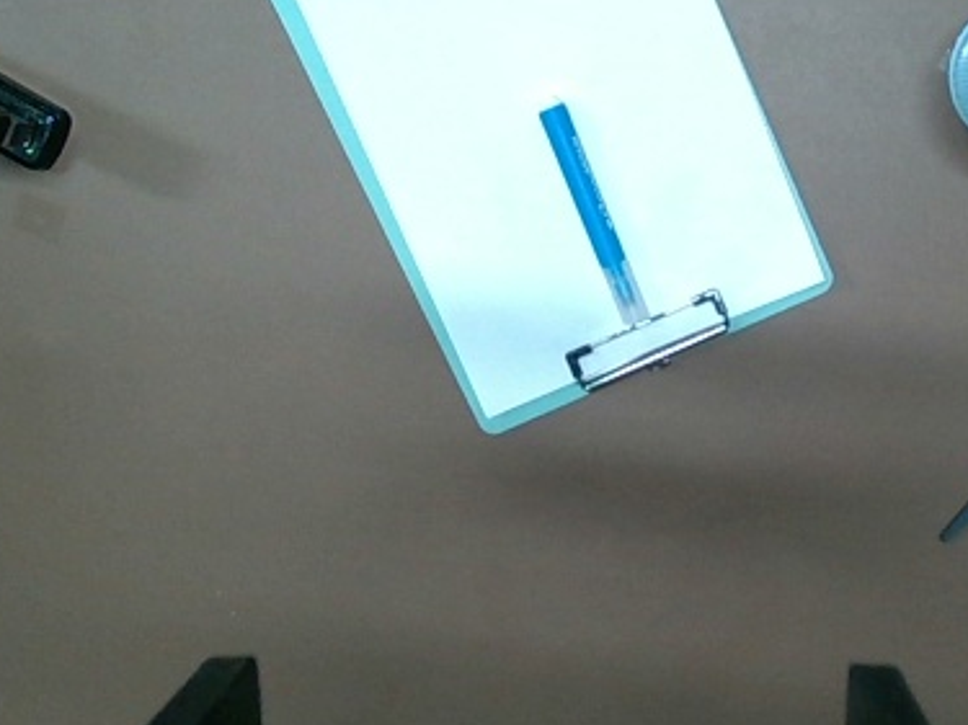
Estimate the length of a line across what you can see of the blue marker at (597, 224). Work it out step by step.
Physical size: about 13.1 cm
Opposite edges: (550, 106), (638, 324)
Size in pixels = sqrt((638 - 550)^2 + (324 - 106)^2) = 235 px
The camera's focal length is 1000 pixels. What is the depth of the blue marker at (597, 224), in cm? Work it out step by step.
Distance from the camera = focal length * physical size / size in pixels = 1000 * 13.1 / 235 = 55.7 cm
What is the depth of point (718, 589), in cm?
60.2
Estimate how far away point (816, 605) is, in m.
0.60
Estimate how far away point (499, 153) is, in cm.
55.9
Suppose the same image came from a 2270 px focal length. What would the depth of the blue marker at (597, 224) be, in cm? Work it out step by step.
Distance from the camera = focal length * physical size / size in pixels = 2270 * 13.1 / 235 = 126.5 cm
